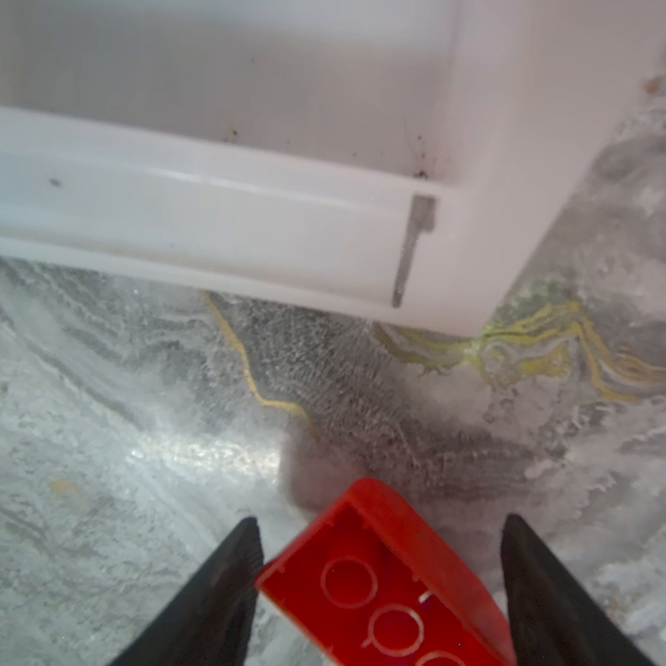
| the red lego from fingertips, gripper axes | left by 0.0 centimetres, down by 0.3 centimetres and back by 0.9 centimetres |
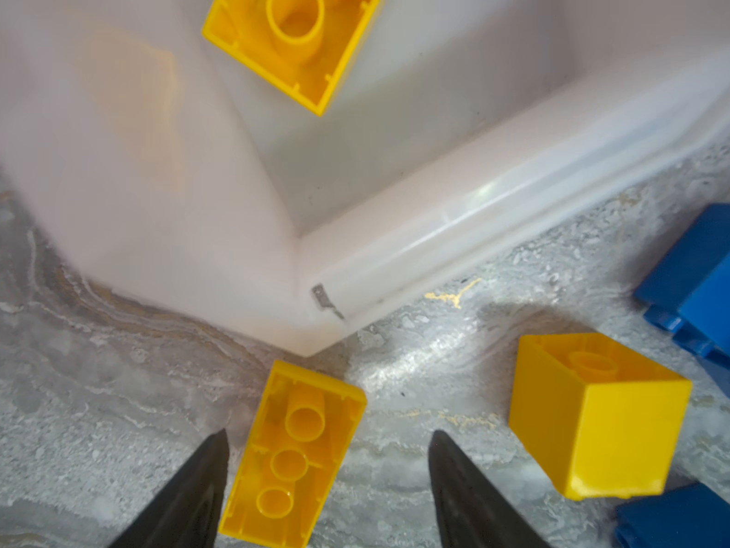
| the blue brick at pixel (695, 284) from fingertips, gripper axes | right by 12.0 centimetres, up by 3.9 centimetres and forward by 2.5 centimetres |
